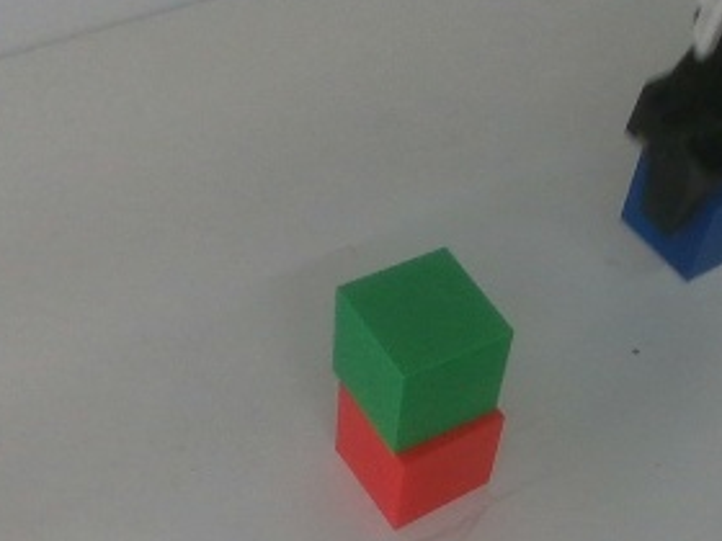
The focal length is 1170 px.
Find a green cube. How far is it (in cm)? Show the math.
Location: (424, 336)
Edges: (387, 271), (458, 425)
Size in pixels = sqrt((458 - 387)^2 + (425 - 271)^2) = 170 px
Physical size ≈ 6.9 cm
Distance from the camera = focal length * physical size / size in pixels = 1170 * 6.9 / 170 = 47.5 cm
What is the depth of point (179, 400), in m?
0.553
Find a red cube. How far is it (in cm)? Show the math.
Location: (424, 477)
Edges: (337, 452), (488, 475)
Size in pixels = sqrt((488 - 337)^2 + (475 - 452)^2) = 153 px
Physical size ≈ 6.8 cm
Distance from the camera = focal length * physical size / size in pixels = 1170 * 6.8 / 153 = 52.0 cm
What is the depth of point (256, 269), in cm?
61.5
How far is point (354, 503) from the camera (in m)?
0.526
